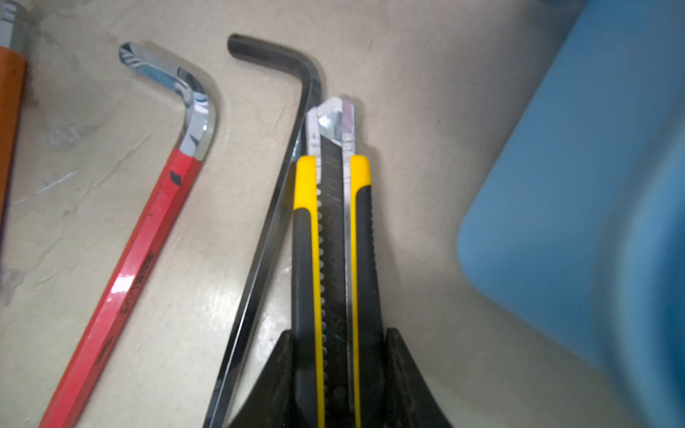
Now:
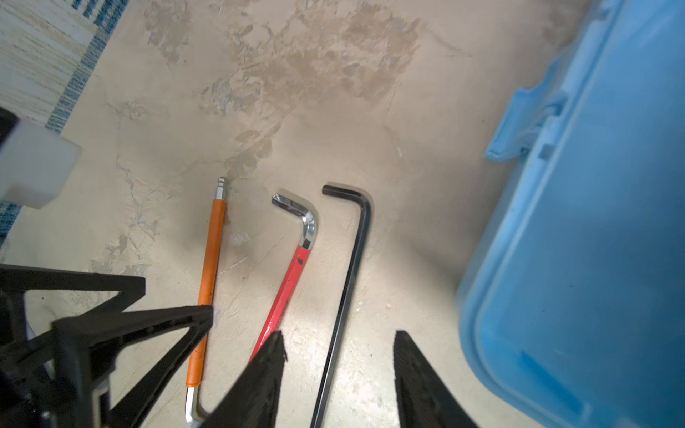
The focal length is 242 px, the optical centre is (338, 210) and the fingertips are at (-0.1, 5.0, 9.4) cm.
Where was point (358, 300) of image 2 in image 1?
[288, 254]
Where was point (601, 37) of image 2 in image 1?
out of view
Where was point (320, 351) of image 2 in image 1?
[214, 341]
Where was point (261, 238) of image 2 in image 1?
[104, 136]
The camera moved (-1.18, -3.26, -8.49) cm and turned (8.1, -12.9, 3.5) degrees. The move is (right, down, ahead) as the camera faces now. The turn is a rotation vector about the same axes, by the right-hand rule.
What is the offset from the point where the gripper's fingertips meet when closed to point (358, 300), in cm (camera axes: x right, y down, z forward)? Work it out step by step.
In image 1: (288, 254)
Lens distortion: small
Without the rotation = (288, 254) rotated by (-8.1, 12.9, -3.5) degrees = (346, 291)
Disparity in x = 346 − 358 = -12 px
Pixels from centre = 346 − 338 = 8 px
Depth = (focal length × move right − pixels from centre × move ahead) ÷ disparity = (242 × (-1.18) − 8 × (-8.49)) ÷ (-12) = (-285.56 − (-67.92)) ÷ (-12) = -217.64 ÷ (-12) = 18.1 cm
Right of the camera ≈ 1.5 cm
Down from the camera ≈ 6.3 cm
Offset = (right, down, depth) − fingertips = (1.5, 6.3, 18.1) − (-0.1, 5.0, 9.4) = (1.6, 1.3, 8.7) cm
Between the fingers? no
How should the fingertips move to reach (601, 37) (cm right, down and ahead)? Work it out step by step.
In image 1: out of view, so can't triangulate
Depth ≈ 10.2 cm
Right of the camera ≈ 11.1 cm
Down from the camera ≈ -6.9 cm
Offset = (right, down, depth) − fingertips = (11.1, -6.9, 10.2) − (-0.1, 5.0, 9.4) = (11.2, -11.9, 0.8) cm
Between the fingers? no
